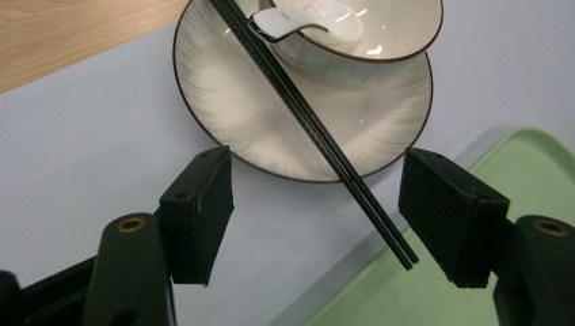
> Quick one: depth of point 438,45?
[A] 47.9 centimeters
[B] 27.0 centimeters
[B]
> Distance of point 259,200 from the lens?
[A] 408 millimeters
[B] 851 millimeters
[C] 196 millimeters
[C]
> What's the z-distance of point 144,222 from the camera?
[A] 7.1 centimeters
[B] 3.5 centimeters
[A]
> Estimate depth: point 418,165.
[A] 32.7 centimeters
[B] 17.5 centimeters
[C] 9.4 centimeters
[C]
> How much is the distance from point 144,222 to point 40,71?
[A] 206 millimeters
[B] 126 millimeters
[A]
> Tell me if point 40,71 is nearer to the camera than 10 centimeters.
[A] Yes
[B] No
[B]
